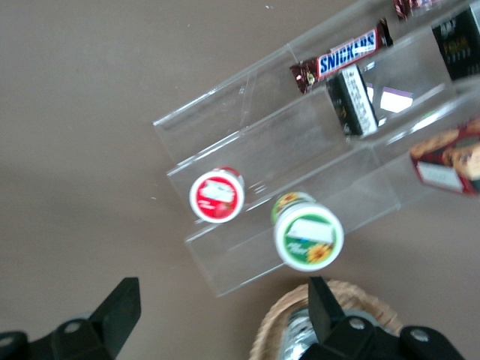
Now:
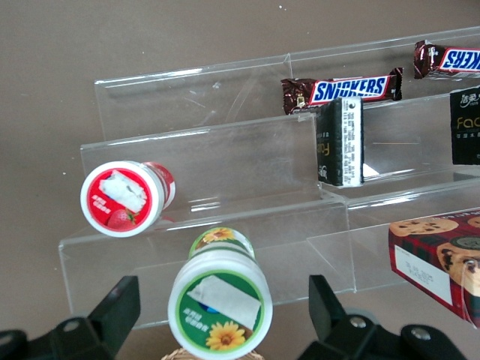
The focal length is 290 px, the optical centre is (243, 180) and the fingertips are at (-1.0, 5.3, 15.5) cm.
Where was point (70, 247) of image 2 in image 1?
[195, 239]
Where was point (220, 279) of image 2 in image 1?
[303, 219]
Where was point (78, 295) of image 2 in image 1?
[211, 267]
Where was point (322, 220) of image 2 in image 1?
[358, 164]
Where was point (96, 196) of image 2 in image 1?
[202, 200]
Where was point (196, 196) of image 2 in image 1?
[259, 180]
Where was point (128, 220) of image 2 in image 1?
[227, 208]
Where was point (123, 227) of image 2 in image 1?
[226, 214]
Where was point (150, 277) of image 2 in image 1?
[252, 242]
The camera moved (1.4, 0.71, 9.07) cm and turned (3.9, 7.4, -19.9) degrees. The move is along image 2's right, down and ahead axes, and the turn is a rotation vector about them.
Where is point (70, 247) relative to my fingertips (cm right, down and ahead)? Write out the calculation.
Same point in image 1: (195, 239)
Lens distortion: small
Without the rotation = (195, 239) rotated by (-3.9, -7.4, 19.9) degrees = (133, 234)
Shift in x = 133 − 70 = 63 px
Pixels from centre = 133 − 243 = -110 px
Depth = (focal length × move right − pixels from centre × move ahead) ÷ shift = (290 × 1.4 − (-110) × 9.07) ÷ 63 = (406 − (-997.7)) ÷ 63 = 1403.7 ÷ 63 = 22.3 cm
Right of the camera ≈ -13.5 cm
Down from the camera ≈ 5.2 cm
From the fingertips = (right, down, depth) − fingertips = (-13.5, 5.2, 22.3) − (-1.0, 5.3, 15.5) = (-12.5, -0.1, 6.8) cm
Between the fingers? no
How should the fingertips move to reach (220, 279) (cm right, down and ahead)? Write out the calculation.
Same point in image 1: (303, 219)
Lens distortion: small
Without the rotation = (303, 219) rotated by (-3.9, -7.4, 19.9) degrees = (246, 250)
Shift in y = 250 − 279 = -29 px
Pixels from centre = 250 − 180 = 70 px
Depth = (focal length × move down − pixels from centre × move ahead) ÷ shift = (290 × 0.71 − 70 × 9.07) ÷ (-29) = (205.9 − 634.9) ÷ (-29) = -429 ÷ (-29) = 14.8 cm
Right of the camera = (x − centre x) × depth ÷ focal length = (220 − 243) × 14.8 ÷ 290 = -1.2 cm
Down from the camera = (y − centre y) × depth ÷ focal length = (279 − 180) × 14.8 ÷ 290 = 5.1 cm
From the fingertips = (right, down, depth) − fingertips = (-1.2, 5.1, 14.8) − (-1.0, 5.3, 15.5) = (-0.2, -0.2, -0.7) cm
Between the fingers? yes
